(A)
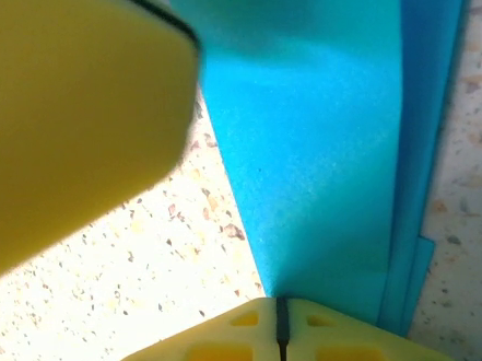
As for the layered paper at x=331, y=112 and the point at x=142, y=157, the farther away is the layered paper at x=331, y=112.
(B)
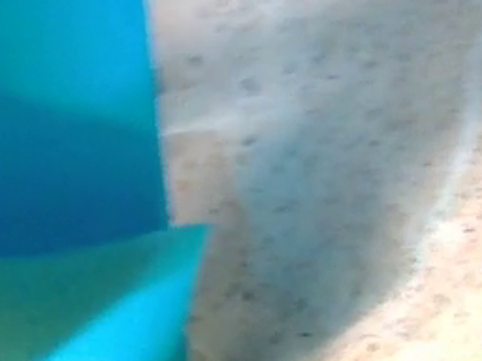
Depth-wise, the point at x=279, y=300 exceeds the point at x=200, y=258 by 2.8 cm.
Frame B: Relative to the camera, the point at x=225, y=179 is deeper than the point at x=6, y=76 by 4.4 cm.
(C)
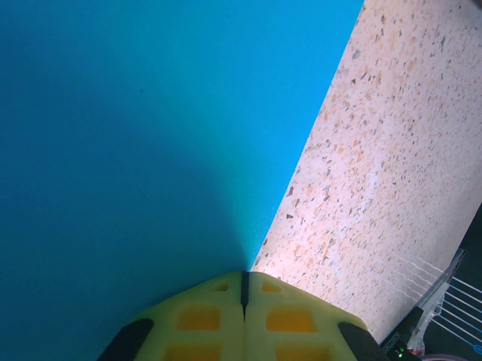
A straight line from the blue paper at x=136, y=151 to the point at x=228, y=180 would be 2.5 cm long.
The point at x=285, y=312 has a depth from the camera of 7.0 cm.
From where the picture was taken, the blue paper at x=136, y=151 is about 5.7 cm away.
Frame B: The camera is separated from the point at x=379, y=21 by 15.4 cm.
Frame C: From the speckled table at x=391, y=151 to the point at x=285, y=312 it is 9.9 cm.
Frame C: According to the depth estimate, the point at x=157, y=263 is 7.1 cm from the camera.
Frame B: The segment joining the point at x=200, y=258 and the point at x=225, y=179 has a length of 1.5 cm.
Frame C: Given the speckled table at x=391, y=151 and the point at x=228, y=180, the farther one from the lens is the speckled table at x=391, y=151.
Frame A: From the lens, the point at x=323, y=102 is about 7.4 cm away.
